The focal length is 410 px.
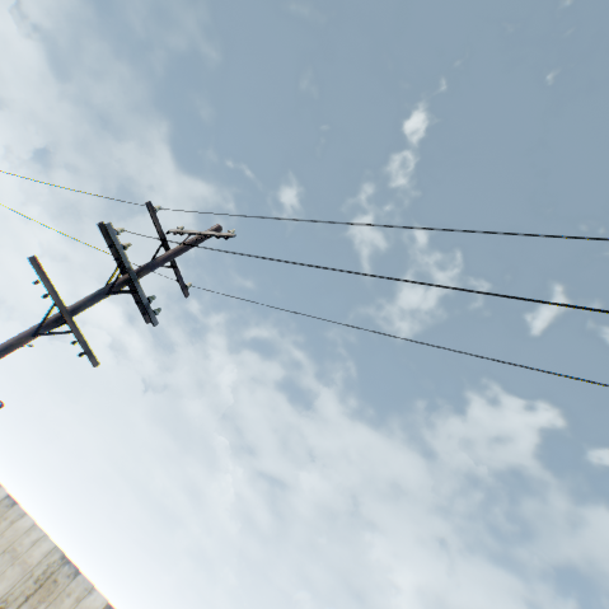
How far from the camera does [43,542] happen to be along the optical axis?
70.5 feet

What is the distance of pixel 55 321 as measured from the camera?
24.0ft

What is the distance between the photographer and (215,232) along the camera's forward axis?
9763 mm

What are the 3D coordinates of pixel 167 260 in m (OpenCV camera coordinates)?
(-3.00, -1.04, 8.86)

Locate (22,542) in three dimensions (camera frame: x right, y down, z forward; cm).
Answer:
(-1427, 1178, 2178)

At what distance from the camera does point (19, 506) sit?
2375 centimetres

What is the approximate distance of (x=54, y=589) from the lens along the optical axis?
1931 centimetres

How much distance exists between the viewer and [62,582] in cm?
1946

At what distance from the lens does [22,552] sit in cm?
2128

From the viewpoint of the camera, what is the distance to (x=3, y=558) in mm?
21234

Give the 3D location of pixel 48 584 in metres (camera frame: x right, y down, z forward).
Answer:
(-11.56, 12.43, 19.57)

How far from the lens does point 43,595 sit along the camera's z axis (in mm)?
19195
